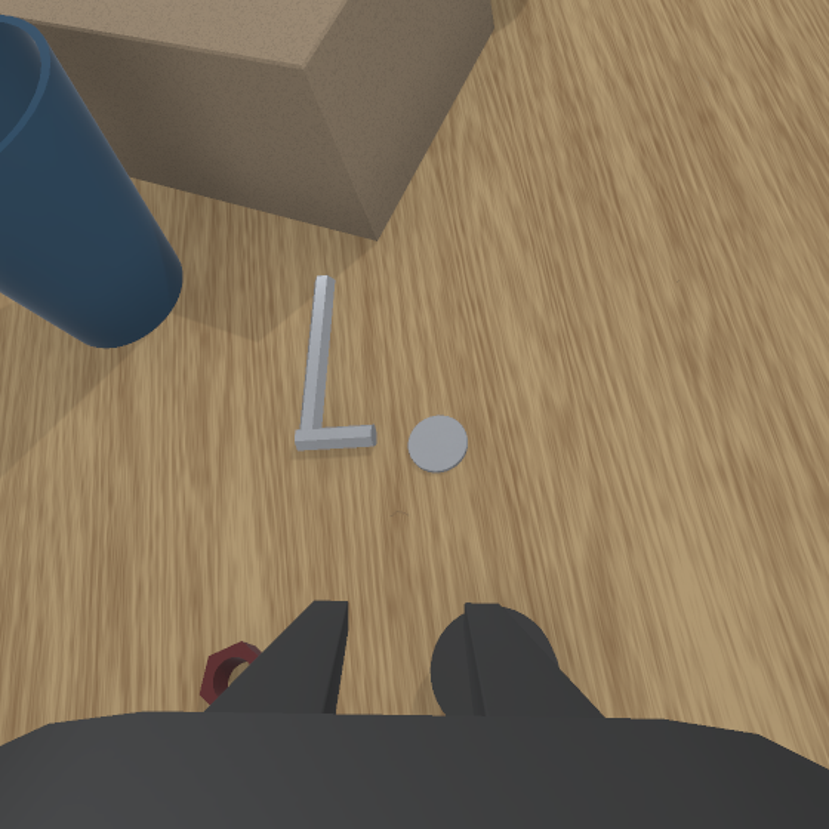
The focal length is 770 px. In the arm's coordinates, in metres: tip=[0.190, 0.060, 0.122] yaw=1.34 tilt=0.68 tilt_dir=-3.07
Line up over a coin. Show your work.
Coin: pixel (437, 444)
Going straight down, the gripper lands at: (470, 665)
Error right in the image ≈ -0.013 m
Error up in the image ≈ 0.071 m
Image right, in the arm's axes = (cos(yaw), sin(yaw)) = (cos(1.34), sin(1.34)) = (0.229, 0.973)
Image up, in the arm's axes = (-sin(yaw), cos(yaw)) = (-0.973, 0.229)
Move = error right · image right + error up · image up = -0.013 · (0.229, 0.973) + 0.071 · (-0.973, 0.229) = (-0.072, 0.004) m
New position = tip + move = (0.190, 0.060) + (-0.072, 0.004) = (0.118, 0.064) m
Length of the move = √((-0.072)² + 0.004²) = 0.072 m
Lined up already (within 0.02 m)? 0.072 ≥ 0.02, so no
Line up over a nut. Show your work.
Nut: pixel (224, 668)
Going straight down, the gripper lands at: (470, 665)
Error right in the image ≈ -0.077 m
Error up in the image ≈ 0.001 m
Image right, in the arm's axes = (cos(yaw), sin(yaw)) = (cos(1.34), sin(1.34)) = (0.229, 0.973)
Image up, in the arm's axes = (-sin(yaw), cos(yaw)) = (-0.973, 0.229)
Move = error right · image right + error up · image up = -0.077 · (0.229, 0.973) + 0.001 · (-0.973, 0.229) = (-0.019, -0.075) m
New position = tip + move = (0.190, 0.060) + (-0.019, -0.075) = (0.171, -0.015) m
Length of the move = √((-0.019)² + (-0.075)²) = 0.077 m
Lined up already (within 0.02 m)? 0.077 ≥ 0.02, so no
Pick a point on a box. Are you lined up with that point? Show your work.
Box: pixel (270, 94)
Going straight down, the gripper lands at: (470, 665)
Error right in the image ≈ -0.052 m
Error up in the image ≈ 0.165 m
Image right, in the arm's axes = (cos(yaw), sin(yaw)) = (cos(1.34), sin(1.34)) = (0.229, 0.973)
Image up, in the arm's axes = (-sin(yaw), cos(yaw)) = (-0.973, 0.229)
Move = error right · image right + error up · image up = -0.052 · (0.229, 0.973) + 0.165 · (-0.973, 0.229) = (-0.172, -0.013) m
New position = tip + move = (0.190, 0.060) + (-0.172, -0.013) = (0.018, 0.047) m
Length of the move = √((-0.172)² + (-0.013)²) = 0.172 m
Lined up (within 0.02 m)? 0.172 ≥ 0.02, so no
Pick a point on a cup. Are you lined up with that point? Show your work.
Cup: pixel (73, 207)
Going straight down, the gripper lands at: (470, 665)
Error right in the image ≈ -0.115 m
Error up in the image ≈ 0.132 m
Image right, in the arm's axes = (cos(yaw), sin(yaw)) = (cos(1.34), sin(1.34)) = (0.229, 0.973)
Image up, in the arm's axes = (-sin(yaw), cos(yaw)) = (-0.973, 0.229)
Move = error right · image right + error up · image up = -0.115 · (0.229, 0.973) + 0.132 · (-0.973, 0.229) = (-0.155, -0.082) m
New position = tip + move = (0.190, 0.060) + (-0.155, -0.082) = (0.035, -0.022) m
Length of the move = √((-0.155)² + (-0.082)²) = 0.175 m
Lined up (within 0.02 m)? 0.175 ≥ 0.02, so no
